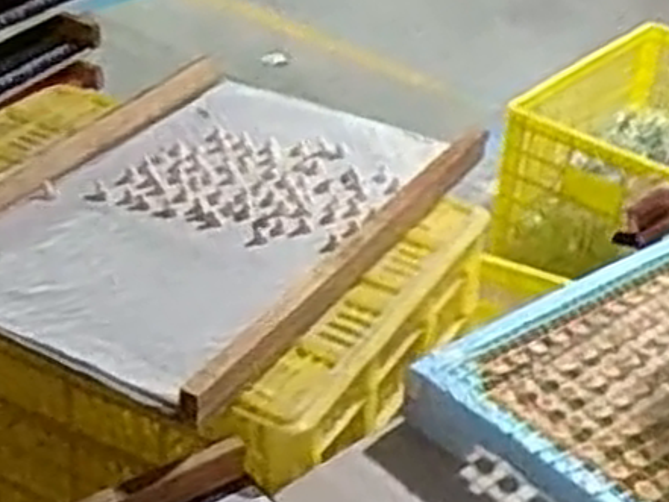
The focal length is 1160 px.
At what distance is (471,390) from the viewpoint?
3.355 ft

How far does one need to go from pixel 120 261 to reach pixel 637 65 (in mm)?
1696

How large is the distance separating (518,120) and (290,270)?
1.225 meters

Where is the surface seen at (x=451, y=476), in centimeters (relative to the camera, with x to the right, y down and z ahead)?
(10.4, 20.2, 102.9)

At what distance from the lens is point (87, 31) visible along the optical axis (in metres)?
1.739

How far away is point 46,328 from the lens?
1.031 m

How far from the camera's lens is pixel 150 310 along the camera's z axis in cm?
106.4

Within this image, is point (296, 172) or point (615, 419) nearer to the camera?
point (615, 419)

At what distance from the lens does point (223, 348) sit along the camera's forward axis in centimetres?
100.5

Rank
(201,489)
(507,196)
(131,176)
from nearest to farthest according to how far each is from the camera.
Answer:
(201,489), (131,176), (507,196)

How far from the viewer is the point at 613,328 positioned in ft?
3.821

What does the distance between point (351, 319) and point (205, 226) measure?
0.603 feet

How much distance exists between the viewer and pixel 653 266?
127.4 centimetres

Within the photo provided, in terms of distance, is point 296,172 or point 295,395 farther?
point 296,172

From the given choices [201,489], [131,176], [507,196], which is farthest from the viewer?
[507,196]

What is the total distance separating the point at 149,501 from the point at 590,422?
0.396m

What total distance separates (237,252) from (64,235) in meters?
0.175

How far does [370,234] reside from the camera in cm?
115.2

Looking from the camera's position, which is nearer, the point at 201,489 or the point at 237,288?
the point at 201,489

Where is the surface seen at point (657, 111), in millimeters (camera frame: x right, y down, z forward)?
(696, -300, 2512)

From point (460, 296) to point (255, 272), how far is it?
0.903ft

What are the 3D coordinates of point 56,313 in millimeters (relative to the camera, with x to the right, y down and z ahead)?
(-253, 57, 1051)

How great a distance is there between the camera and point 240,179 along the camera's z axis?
4.163 ft
